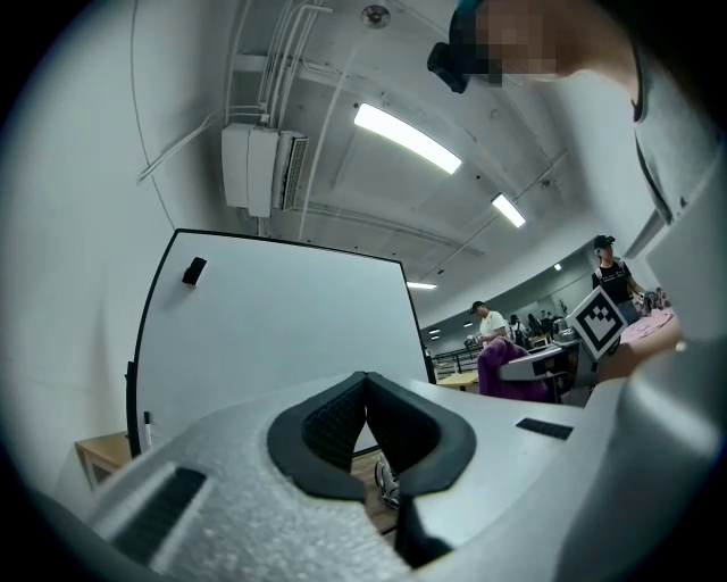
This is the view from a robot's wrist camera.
The real-world distance between pixel (428, 240) and the whiteboard located at (273, 331) is approximately 3.57 m.
The real-world distance between pixel (464, 237) and pixel (249, 246) is approximately 4.14 m.
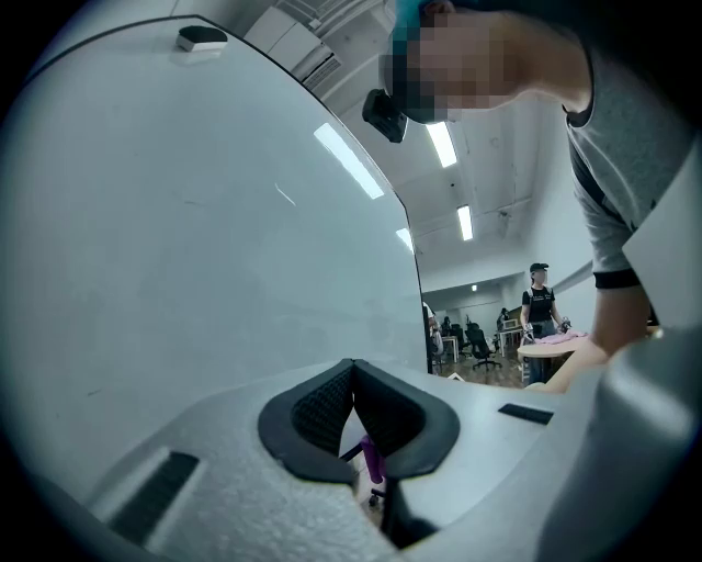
The real-world distance between the whiteboard located at (219, 220) and pixel (327, 288) is approximately 0.17 m.
The real-world distance between pixel (241, 188) and pixel (378, 232) is approximately 0.37 m.
